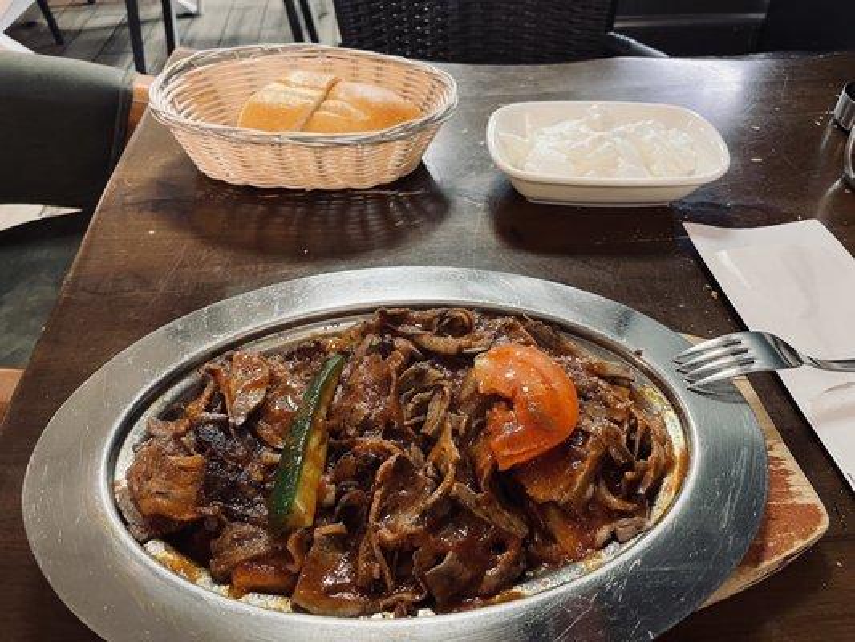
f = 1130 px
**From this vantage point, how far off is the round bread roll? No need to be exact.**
Maybe 742 mm.

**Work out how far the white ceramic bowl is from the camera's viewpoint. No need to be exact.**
It's about 704 mm away.

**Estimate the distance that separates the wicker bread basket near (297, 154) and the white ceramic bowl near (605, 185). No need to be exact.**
Estimated: 193 mm.

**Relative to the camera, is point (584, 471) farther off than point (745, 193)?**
No.

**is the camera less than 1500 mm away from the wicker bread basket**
Yes.

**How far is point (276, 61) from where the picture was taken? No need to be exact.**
It's 803 mm away.

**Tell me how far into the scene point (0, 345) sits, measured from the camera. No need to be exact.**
741 mm or so.

